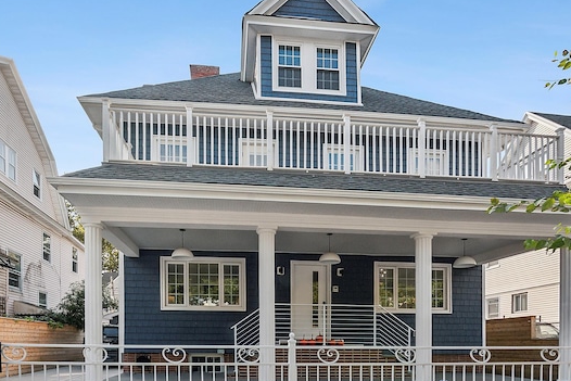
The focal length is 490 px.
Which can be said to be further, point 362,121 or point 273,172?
point 362,121

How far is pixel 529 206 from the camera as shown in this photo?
3.66m

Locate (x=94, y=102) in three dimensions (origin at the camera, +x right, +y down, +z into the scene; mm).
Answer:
(-3888, -1795, 9792)

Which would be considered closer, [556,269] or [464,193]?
[464,193]

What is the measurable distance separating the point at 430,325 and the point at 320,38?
23.7 ft

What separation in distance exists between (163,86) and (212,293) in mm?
5108

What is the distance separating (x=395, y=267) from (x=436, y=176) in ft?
14.3

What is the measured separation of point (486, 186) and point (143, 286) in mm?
7779

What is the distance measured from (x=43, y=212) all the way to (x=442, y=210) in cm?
1624

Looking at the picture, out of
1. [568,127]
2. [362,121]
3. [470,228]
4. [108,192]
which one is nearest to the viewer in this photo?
[108,192]

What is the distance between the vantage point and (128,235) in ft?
31.7

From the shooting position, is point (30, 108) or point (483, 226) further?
point (30, 108)

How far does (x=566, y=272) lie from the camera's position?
8.93m

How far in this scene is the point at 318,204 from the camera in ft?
25.6

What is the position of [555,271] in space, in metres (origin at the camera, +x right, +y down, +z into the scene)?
(9.33, 2.82, 17.26)

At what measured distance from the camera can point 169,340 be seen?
37.4 ft

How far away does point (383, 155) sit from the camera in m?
11.8

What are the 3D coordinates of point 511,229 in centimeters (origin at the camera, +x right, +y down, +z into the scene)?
(397, 69, 871)

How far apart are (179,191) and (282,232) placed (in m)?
2.87

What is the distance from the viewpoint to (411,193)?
7.96m

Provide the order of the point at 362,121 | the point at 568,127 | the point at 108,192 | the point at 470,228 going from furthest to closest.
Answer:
the point at 568,127 → the point at 362,121 → the point at 470,228 → the point at 108,192

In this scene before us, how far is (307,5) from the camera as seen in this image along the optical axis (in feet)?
39.1

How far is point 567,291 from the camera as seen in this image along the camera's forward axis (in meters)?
8.92
